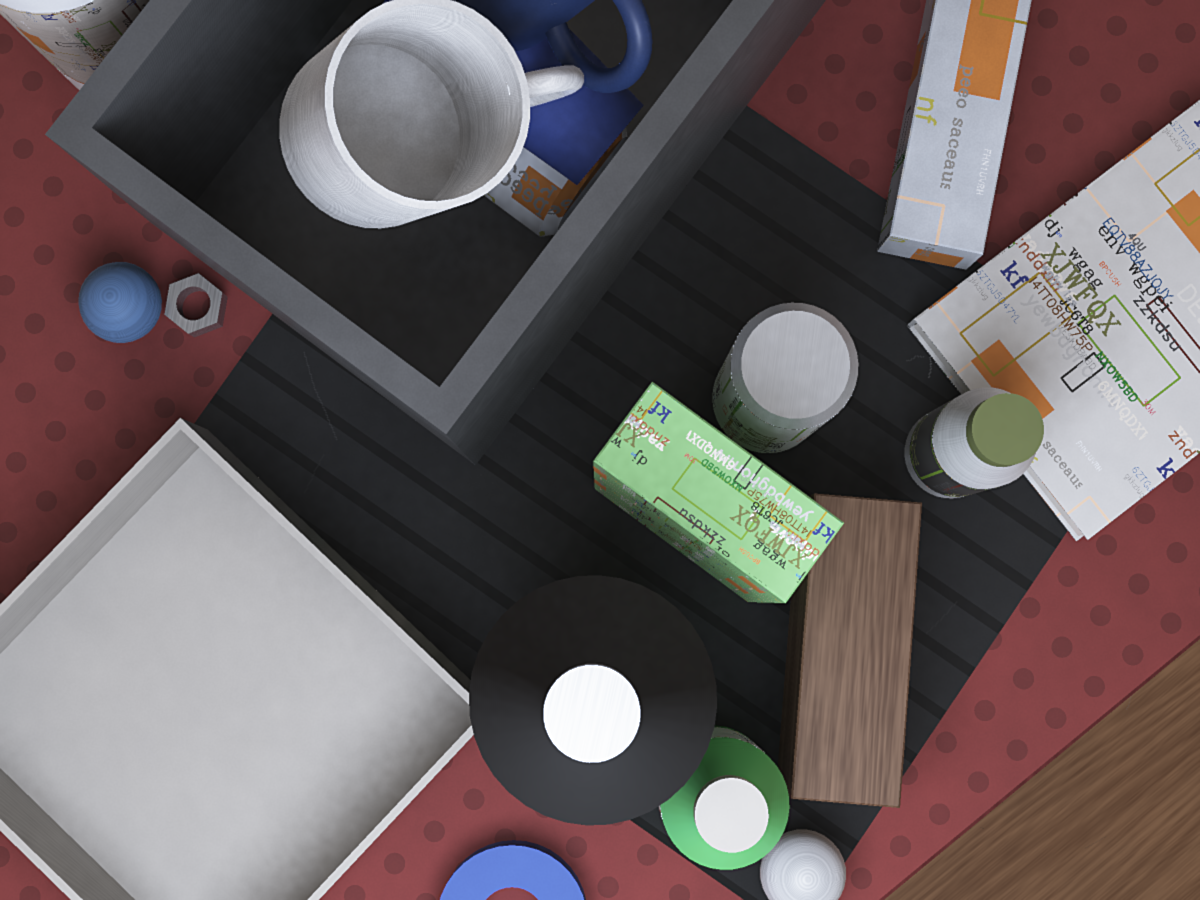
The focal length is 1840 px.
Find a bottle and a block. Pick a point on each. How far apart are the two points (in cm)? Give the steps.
Bottle: at (729, 805), depth ≈ 75.1 cm
Block: at (852, 657), depth ≈ 81.5 cm
Gap in the image plane ≈ 7.9 cm
Depth gap = 81.5 - 75.1 = 6.4 cm
Total distance = sqrt(gap in the image plane^2 + depth gap^2) = sqrt(7.9^2 + 6.4^2) = 10.2 cm
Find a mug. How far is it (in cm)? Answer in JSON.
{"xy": [411, 113], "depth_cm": 77.9}
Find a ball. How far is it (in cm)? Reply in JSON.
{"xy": [803, 868], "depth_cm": 83.7}
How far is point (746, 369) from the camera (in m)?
0.76
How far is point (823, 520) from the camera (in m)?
0.71
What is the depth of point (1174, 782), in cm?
177.5
